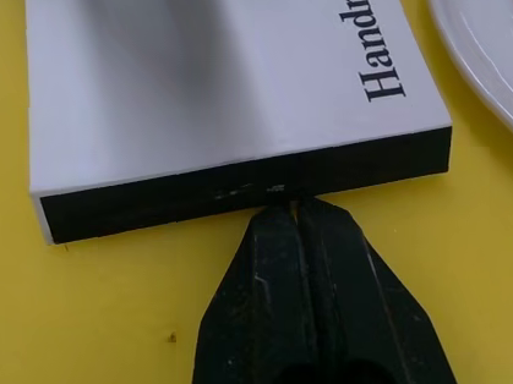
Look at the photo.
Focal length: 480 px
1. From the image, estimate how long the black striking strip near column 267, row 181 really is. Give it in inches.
It comes to about 3.1in.
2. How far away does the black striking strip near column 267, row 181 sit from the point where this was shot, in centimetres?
That's 9.1cm.
